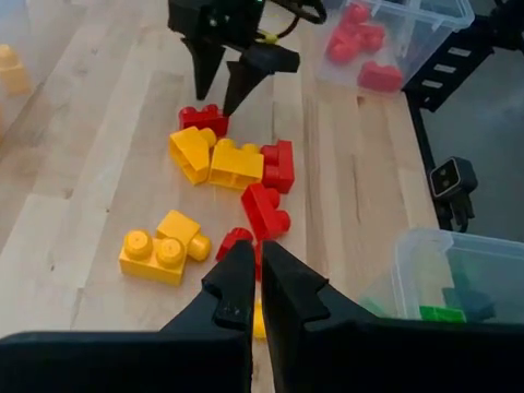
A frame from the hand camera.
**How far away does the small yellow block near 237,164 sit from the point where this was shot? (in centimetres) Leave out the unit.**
43.2

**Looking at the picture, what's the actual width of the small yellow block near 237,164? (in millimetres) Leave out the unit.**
63

